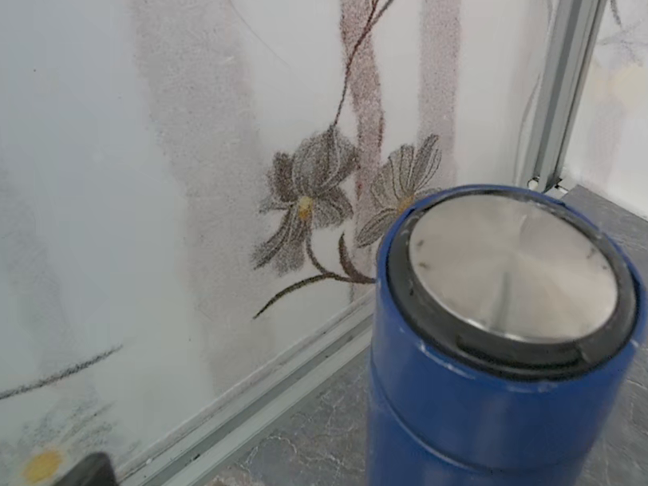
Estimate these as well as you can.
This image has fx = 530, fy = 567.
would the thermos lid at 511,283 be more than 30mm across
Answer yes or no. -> yes
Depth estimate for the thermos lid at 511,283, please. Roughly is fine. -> Its depth is about 5in.
